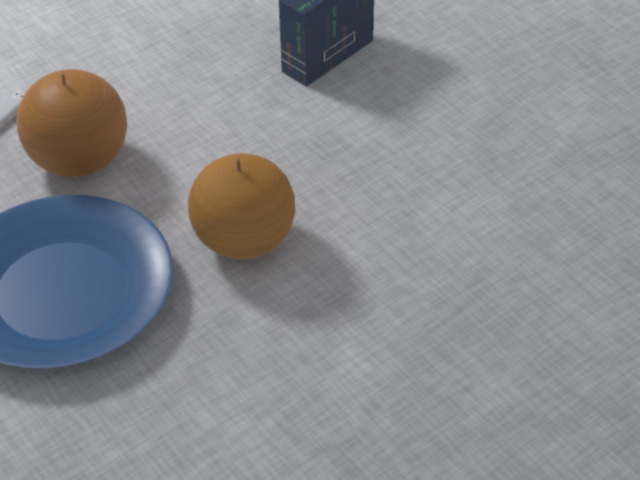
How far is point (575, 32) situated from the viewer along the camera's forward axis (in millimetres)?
1118

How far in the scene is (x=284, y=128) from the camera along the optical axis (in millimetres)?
1040

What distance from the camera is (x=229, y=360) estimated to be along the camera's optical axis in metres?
0.88

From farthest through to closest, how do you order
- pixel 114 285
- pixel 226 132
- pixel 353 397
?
1. pixel 226 132
2. pixel 114 285
3. pixel 353 397

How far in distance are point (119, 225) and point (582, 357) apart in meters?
0.34

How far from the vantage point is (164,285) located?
2.975 ft

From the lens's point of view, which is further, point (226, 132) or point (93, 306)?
point (226, 132)

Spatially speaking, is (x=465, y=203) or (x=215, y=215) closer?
(x=215, y=215)

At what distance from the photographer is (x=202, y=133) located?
1.04m

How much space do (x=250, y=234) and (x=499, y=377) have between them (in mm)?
194

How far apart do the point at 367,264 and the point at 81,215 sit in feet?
0.69

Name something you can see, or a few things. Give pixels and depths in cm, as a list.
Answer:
- plate [77,279]: 92.9 cm

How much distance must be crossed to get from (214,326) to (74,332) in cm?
9.5

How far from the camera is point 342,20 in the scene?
3.485 feet

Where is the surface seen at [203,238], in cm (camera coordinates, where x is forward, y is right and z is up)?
(91.7, -8.1, 0.1)

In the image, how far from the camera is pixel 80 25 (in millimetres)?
1133

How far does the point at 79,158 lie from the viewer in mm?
964

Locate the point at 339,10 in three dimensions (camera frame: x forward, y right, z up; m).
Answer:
(1.052, 0.016, 0.183)
